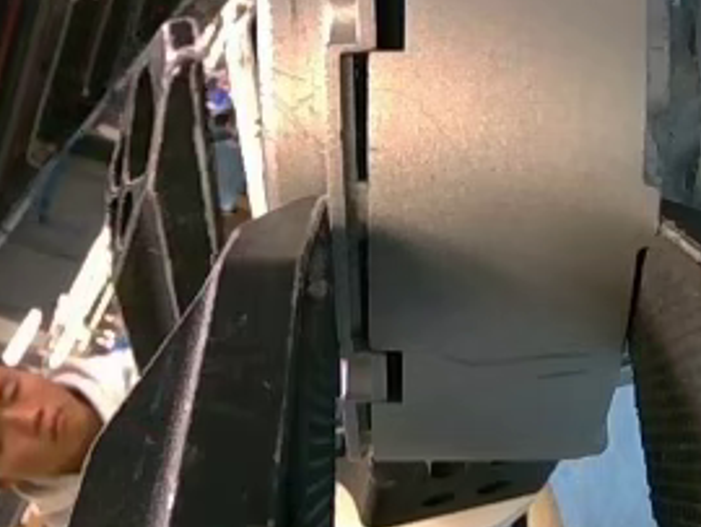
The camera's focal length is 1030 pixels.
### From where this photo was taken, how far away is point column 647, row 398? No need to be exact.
9 centimeters

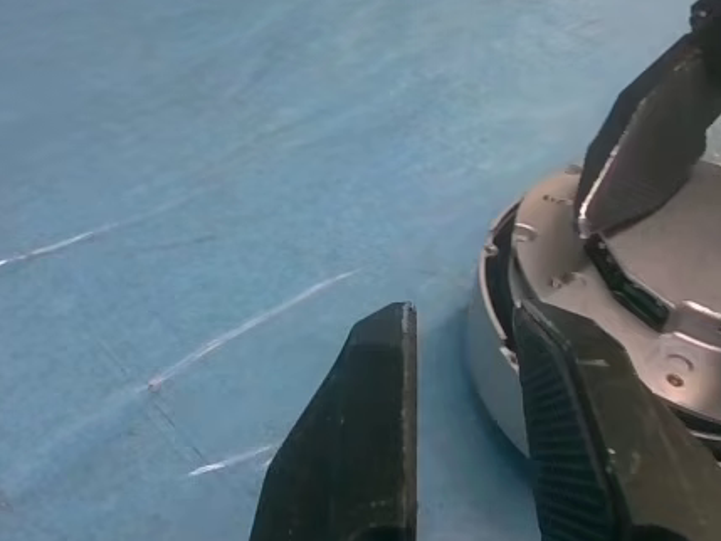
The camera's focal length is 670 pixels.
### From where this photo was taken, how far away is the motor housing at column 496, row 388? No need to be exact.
15 centimeters

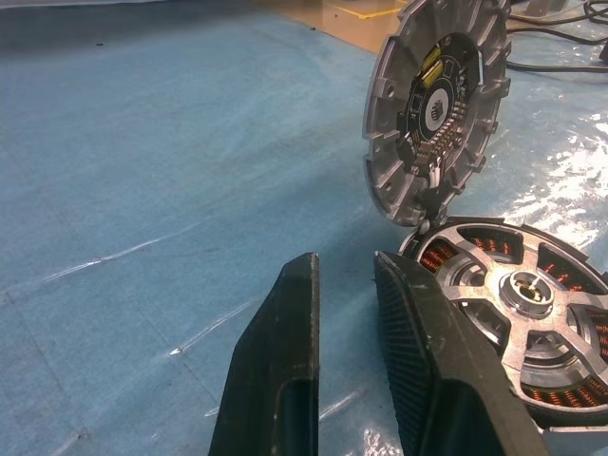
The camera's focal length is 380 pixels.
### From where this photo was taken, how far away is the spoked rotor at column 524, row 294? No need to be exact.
14 centimeters

